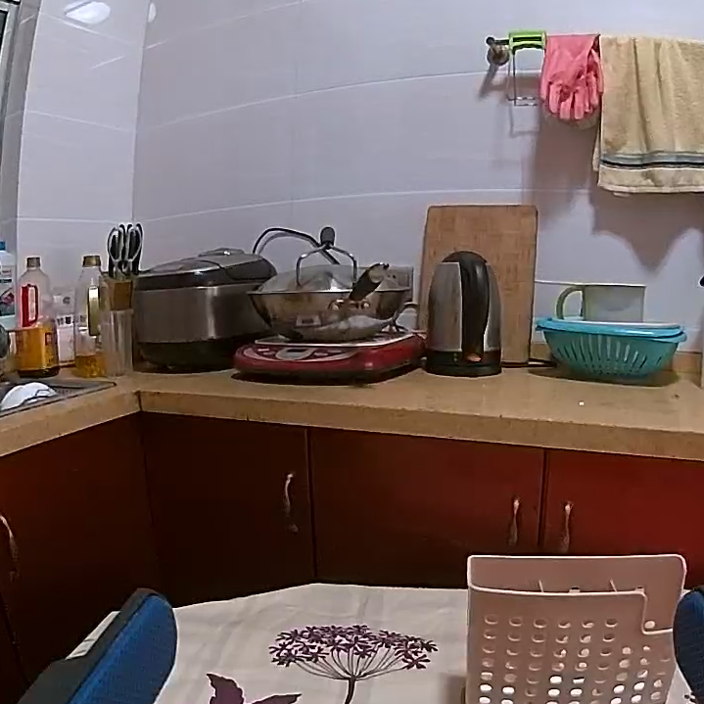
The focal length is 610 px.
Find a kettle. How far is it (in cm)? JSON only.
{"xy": [462, 300], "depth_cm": 106.9}
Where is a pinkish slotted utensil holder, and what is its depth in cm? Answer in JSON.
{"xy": [565, 640], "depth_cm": 43.7}
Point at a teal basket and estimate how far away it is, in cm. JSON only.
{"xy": [592, 349], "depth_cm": 104.4}
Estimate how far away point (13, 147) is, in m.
1.151
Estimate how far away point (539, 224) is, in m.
1.265
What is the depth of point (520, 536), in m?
0.842
